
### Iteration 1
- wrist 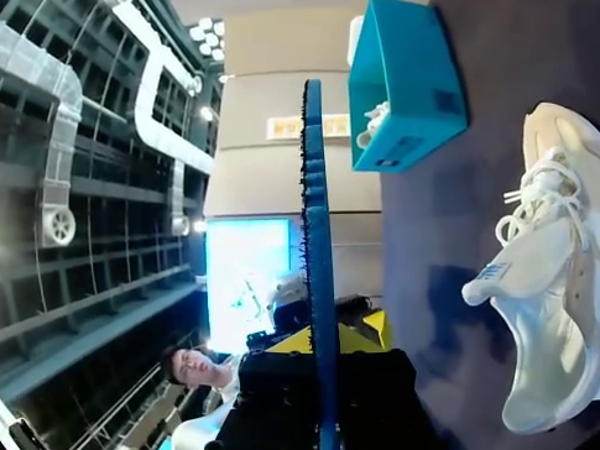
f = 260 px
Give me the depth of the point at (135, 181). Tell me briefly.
16.8 ft.

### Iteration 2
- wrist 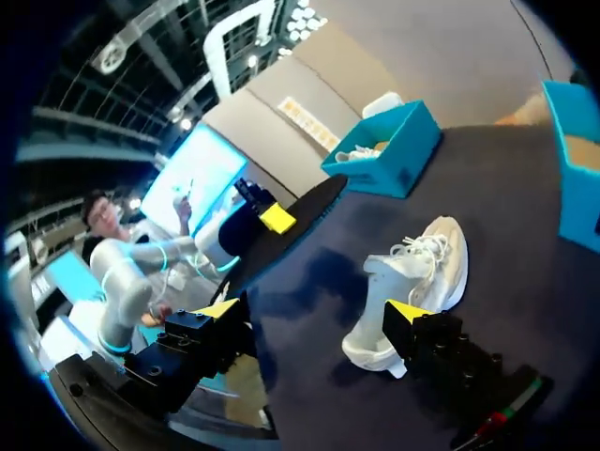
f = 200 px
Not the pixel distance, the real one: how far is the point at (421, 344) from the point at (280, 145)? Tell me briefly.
About 7.2 ft apart.
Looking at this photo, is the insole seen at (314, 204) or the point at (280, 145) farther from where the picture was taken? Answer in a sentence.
The point at (280, 145) is the more distant one.
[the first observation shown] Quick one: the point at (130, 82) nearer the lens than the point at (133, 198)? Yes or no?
Yes.

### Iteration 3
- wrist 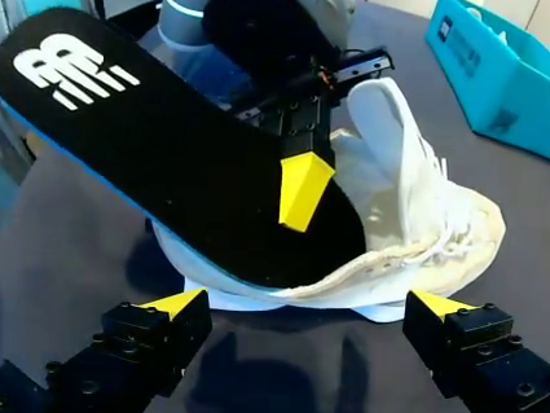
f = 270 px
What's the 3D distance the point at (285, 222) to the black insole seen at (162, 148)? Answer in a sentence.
The distance is about 0.2 ft.
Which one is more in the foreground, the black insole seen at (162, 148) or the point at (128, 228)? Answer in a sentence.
I'd say the black insole seen at (162, 148).

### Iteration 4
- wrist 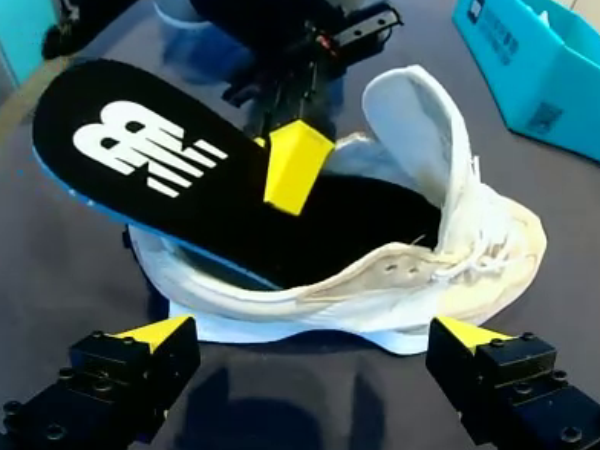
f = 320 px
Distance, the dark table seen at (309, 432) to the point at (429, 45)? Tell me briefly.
roughly 1.7 ft

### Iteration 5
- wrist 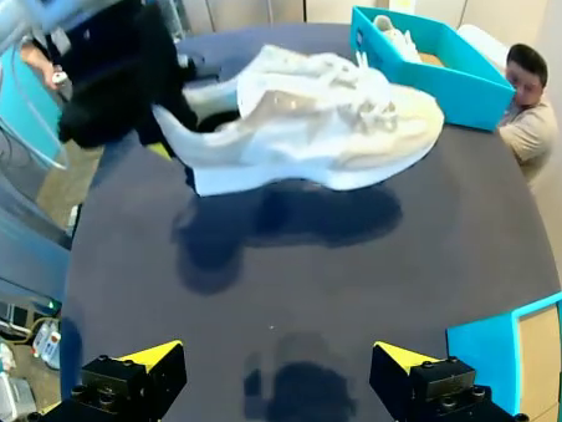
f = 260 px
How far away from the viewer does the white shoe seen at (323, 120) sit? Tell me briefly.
Depth: 0.7 ft.
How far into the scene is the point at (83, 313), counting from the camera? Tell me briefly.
About 1.1 ft.
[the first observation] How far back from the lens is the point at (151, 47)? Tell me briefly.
Approximately 12.3 ft.

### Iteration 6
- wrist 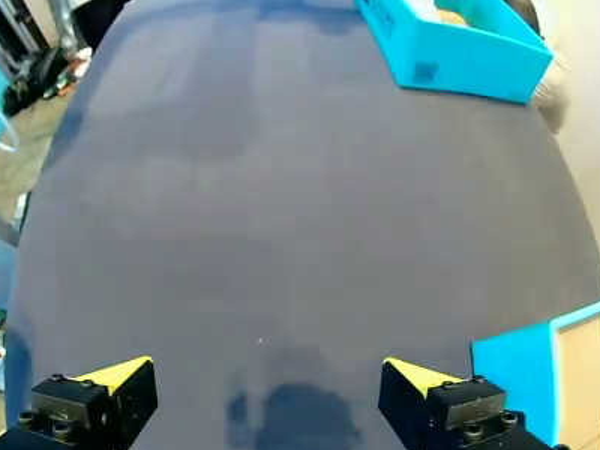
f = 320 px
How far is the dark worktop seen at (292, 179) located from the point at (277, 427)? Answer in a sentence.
It's about 1.0 ft.
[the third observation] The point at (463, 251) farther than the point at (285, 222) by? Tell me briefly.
Estimated 0.1 ft.
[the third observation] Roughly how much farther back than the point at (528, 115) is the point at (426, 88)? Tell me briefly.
Roughly 0.4 ft farther from the camera.
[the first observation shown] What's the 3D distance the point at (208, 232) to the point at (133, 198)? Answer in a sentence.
They're about 14.9 ft apart.
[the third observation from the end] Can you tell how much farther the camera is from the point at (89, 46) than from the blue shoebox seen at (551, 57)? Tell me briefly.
Approximately 0.5 ft.
